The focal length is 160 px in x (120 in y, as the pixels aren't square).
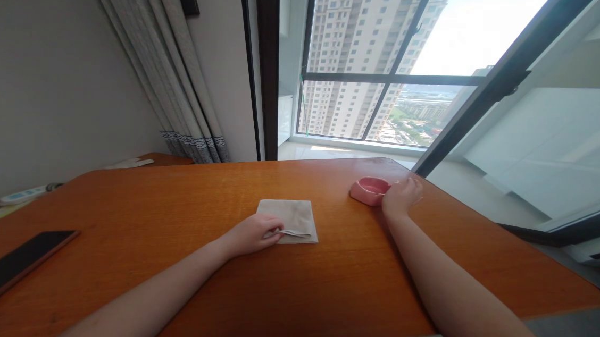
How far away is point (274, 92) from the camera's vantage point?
90.3 centimetres

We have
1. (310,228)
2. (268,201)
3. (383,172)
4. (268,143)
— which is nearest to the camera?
(310,228)

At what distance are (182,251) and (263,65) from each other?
1027 millimetres

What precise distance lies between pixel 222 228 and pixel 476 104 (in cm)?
114.9

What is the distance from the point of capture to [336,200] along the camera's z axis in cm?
47.0

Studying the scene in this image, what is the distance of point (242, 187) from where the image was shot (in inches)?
19.76

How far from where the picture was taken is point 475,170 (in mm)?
2166

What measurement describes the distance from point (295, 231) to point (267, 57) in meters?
1.00

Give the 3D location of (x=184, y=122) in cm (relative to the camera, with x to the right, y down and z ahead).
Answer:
(-62.4, -33.0, 83.1)

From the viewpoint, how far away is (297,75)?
1921 millimetres

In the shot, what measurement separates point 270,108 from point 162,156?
3.053ft

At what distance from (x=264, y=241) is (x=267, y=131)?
91.1 cm

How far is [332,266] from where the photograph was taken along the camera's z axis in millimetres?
303

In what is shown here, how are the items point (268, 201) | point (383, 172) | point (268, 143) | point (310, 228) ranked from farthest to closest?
point (268, 143) > point (383, 172) > point (268, 201) > point (310, 228)

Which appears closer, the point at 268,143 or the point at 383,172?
the point at 383,172

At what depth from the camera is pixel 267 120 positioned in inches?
39.47

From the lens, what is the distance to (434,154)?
0.97 metres

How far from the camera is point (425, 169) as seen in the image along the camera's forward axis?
105.0 centimetres

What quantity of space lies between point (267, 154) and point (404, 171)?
0.83 m

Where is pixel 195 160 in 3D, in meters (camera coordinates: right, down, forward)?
(-0.700, -0.074, 1.041)

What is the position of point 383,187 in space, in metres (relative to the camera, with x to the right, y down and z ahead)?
(0.228, 0.067, 0.475)

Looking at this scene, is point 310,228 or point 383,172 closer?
point 310,228
